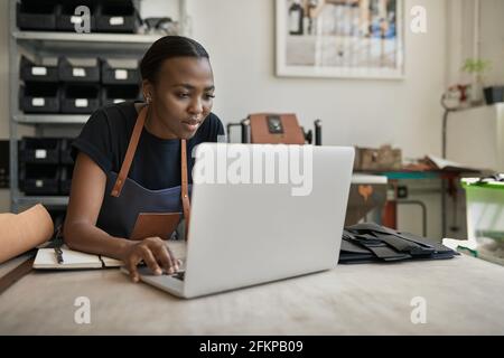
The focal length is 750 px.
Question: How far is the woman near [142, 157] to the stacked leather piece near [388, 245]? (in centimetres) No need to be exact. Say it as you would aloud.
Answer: seventy-three centimetres

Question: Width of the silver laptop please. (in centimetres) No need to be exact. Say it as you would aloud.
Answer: twenty-nine centimetres

